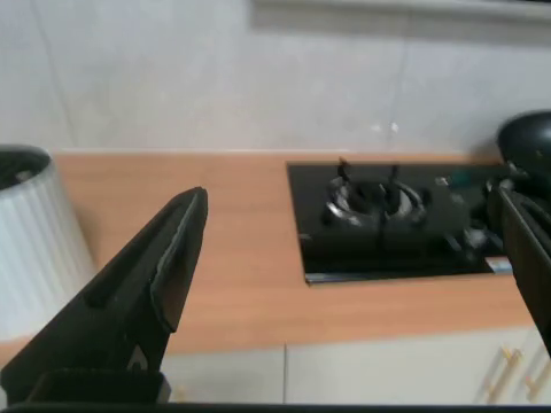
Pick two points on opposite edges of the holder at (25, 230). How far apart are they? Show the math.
Actual size: about 22.9 cm
Opposite edges: (25, 146), (25, 335)
Size in the image = 335 - 146 = 189 px
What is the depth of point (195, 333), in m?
0.48
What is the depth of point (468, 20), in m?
0.86
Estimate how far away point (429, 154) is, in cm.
102.3
